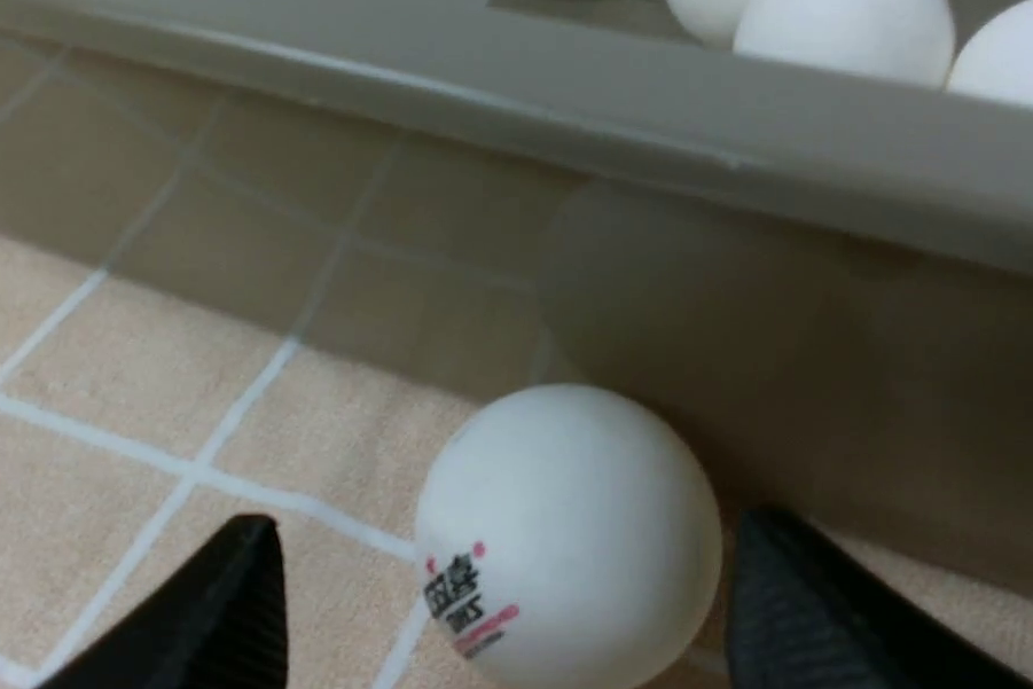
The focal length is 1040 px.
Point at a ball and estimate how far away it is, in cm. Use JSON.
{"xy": [565, 511], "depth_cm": 12.3}
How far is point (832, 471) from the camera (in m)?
0.139
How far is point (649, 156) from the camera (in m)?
0.085
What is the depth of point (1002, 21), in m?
0.190
